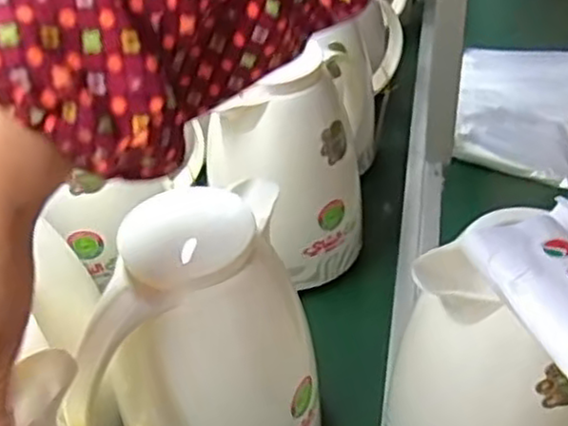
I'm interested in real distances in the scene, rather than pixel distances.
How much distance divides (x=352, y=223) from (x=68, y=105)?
1.428ft

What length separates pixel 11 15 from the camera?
0.268m

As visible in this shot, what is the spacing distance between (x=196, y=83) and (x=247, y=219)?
0.168 meters

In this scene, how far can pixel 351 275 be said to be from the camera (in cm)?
70.2

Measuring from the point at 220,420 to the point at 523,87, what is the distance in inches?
27.08

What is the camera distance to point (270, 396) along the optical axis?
1.698ft

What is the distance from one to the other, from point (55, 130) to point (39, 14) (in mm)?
43

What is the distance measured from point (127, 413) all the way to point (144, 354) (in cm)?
5.1

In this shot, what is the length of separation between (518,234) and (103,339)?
9.53 inches

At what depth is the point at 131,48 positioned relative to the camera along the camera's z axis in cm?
28.3

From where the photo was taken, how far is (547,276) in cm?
37.1

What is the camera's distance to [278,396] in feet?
1.703

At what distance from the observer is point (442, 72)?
77.0 centimetres

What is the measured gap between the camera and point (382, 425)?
1.798ft

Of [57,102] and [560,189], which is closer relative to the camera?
[57,102]

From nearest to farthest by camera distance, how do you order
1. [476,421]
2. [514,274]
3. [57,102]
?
[57,102] < [514,274] < [476,421]

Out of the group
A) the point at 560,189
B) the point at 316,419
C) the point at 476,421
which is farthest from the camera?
the point at 560,189

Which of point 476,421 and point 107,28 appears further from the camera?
point 476,421

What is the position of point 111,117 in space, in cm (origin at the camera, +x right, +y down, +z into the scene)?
(-6.8, -3.8, 28.8)

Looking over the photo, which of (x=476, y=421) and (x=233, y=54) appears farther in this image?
(x=476, y=421)

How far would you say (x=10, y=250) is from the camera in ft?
0.990

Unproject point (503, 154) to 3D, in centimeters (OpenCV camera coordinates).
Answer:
(25.5, -6.8, 81.7)

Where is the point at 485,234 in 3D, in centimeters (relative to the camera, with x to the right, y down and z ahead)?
(11.4, 1.2, 39.8)
